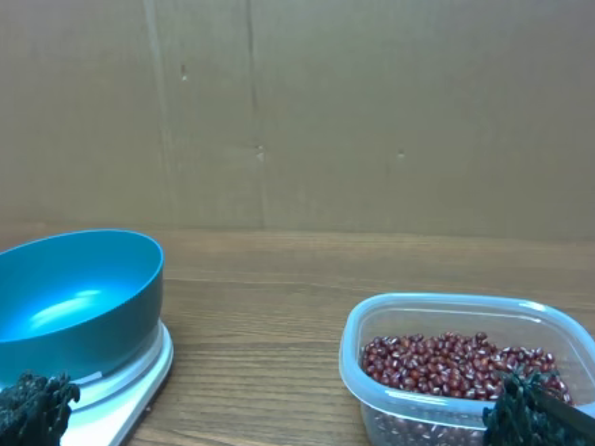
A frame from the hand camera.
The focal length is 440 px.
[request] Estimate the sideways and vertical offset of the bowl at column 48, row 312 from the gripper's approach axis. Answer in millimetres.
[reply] left 215; down 152
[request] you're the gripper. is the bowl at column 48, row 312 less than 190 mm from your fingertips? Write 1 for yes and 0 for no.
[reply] 0
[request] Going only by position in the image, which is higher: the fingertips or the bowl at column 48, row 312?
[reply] the bowl at column 48, row 312
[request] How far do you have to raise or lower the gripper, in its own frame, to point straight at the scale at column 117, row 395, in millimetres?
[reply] down 168
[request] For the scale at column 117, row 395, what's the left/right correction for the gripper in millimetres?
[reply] left 125
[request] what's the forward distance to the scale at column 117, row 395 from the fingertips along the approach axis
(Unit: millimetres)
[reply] 176
